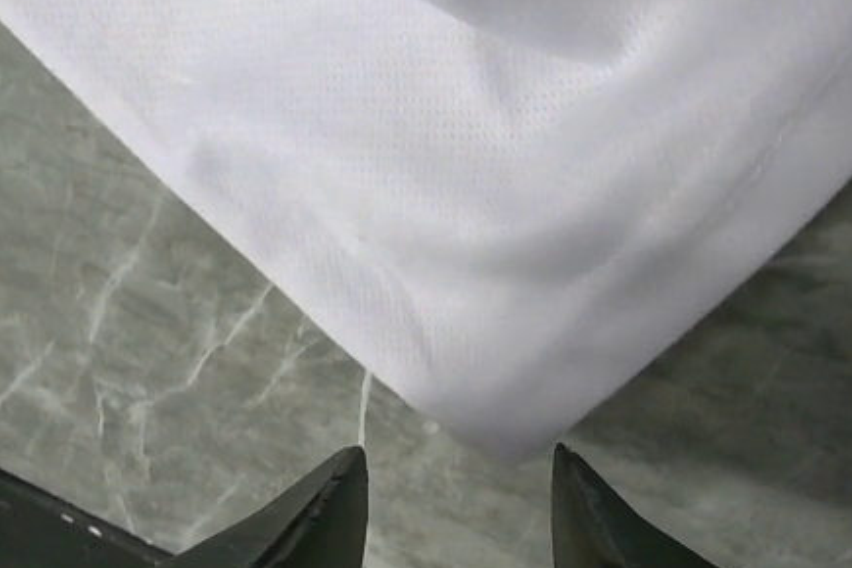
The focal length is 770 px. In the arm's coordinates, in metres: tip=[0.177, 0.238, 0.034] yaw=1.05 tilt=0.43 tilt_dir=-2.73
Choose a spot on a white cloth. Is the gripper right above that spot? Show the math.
White cloth: at (504, 136)
Going straight down, the gripper lands at: (486, 417)
Gap right in the picture ≈ 0.003 m
Gap up in the picture ≈ 0.059 m
Picture right, in the arm's axes = (cos(yaw), sin(yaw)) = (cos(1.05), sin(1.05)) = (0.498, 0.867)
Picture up, in the arm's axes = (-sin(yaw), cos(yaw)) = (-0.867, 0.498)
Move = gap right · picture right + gap up · picture up = 0.003 · (0.498, 0.867) + 0.059 · (-0.867, 0.498) = (-0.050, 0.032) m
Target = tip + move = (0.177, 0.238) + (-0.050, 0.032) = (0.127, 0.270) m
Length of the move = √((-0.050)² + 0.032²) = 0.059 m
Lined up (within 0.02 m)? 0.059 ≥ 0.02, so no
